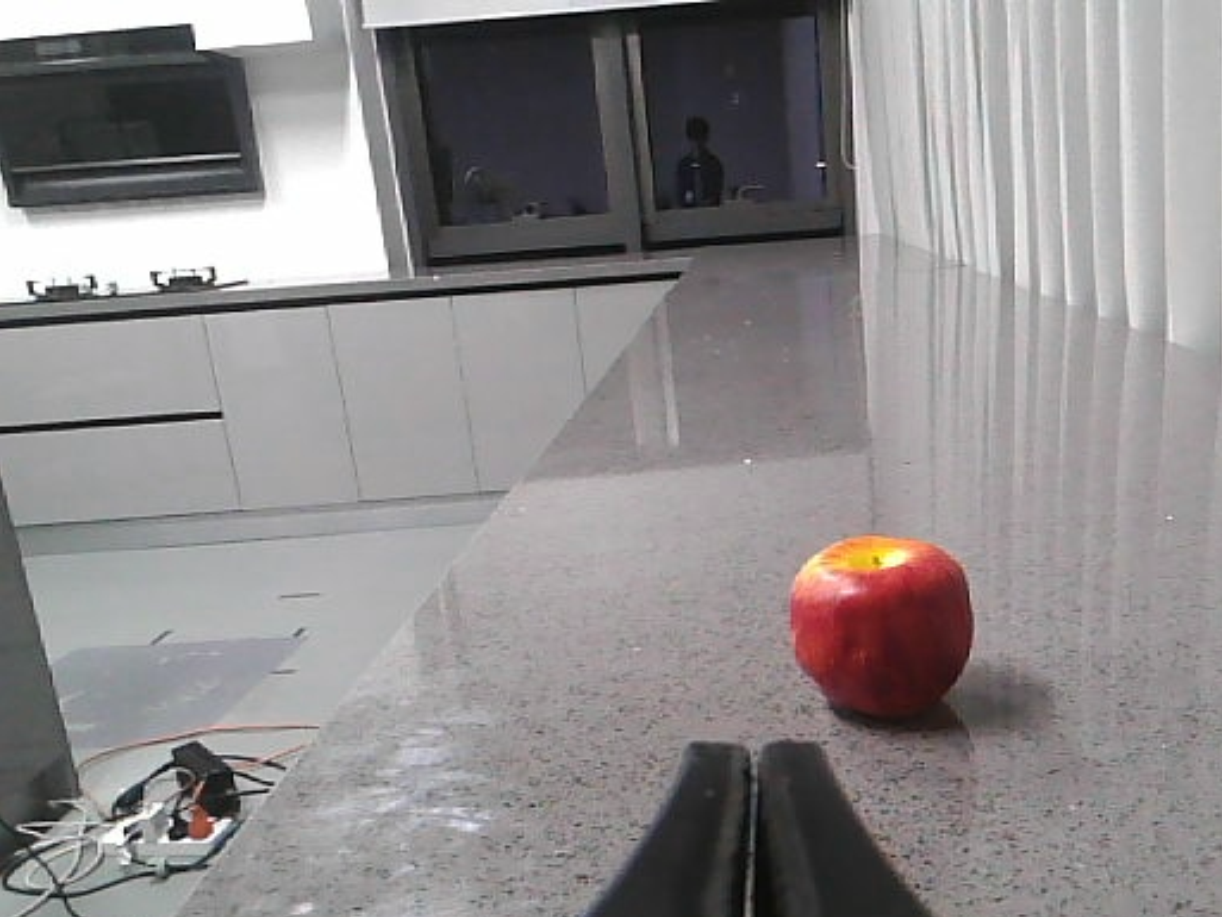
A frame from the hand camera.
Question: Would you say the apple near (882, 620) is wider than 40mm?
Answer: yes

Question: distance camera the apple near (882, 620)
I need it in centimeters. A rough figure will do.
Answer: 43cm

